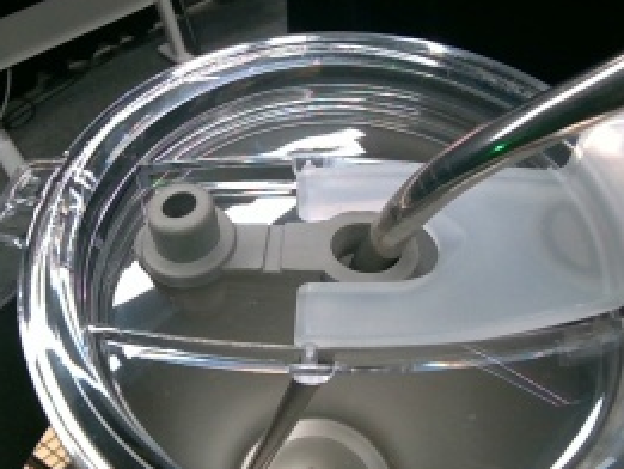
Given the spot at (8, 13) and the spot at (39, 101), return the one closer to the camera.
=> The spot at (8, 13)
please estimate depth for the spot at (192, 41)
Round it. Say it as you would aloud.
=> Seven feet
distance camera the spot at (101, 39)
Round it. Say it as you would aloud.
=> Seven feet
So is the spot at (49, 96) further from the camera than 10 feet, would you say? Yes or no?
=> No
